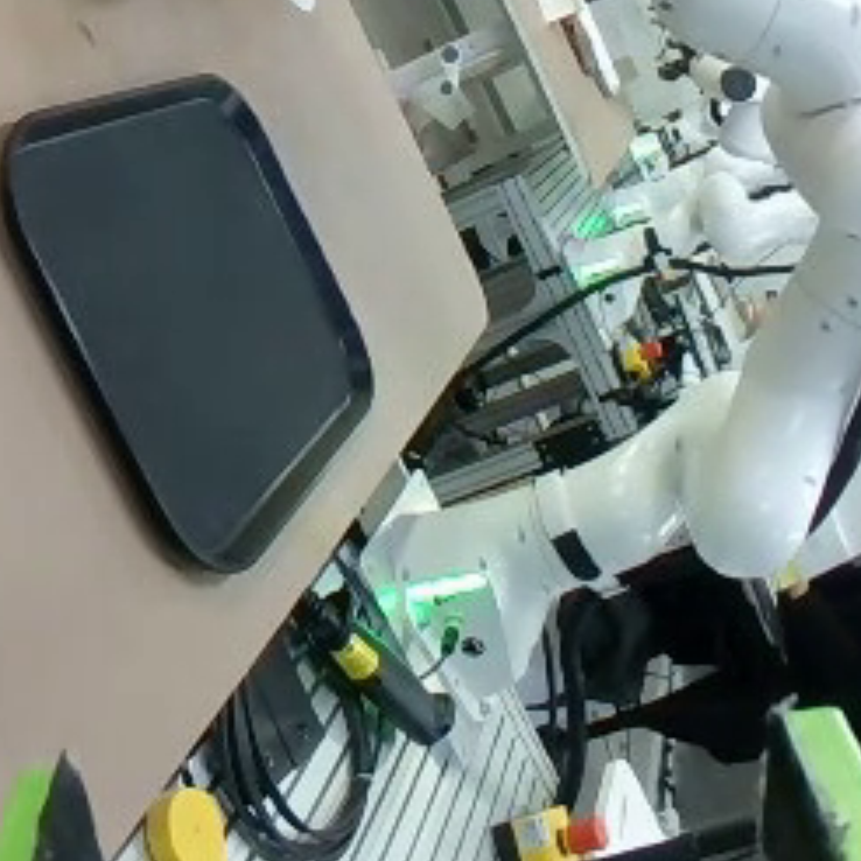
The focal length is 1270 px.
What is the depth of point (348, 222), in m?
1.026
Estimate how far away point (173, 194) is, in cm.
76.6
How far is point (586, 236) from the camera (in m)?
2.890
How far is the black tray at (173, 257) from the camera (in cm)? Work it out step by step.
Actual size ~ 26.3 cm
Edge pixels: (97, 102), (293, 509)
Size in the image = sqrt((293 - 97)**2 + (509 - 102)**2) = 452 px
Depth = focal length * actual size / size in the image = 1270 * 26.3 / 452 = 73.9 cm
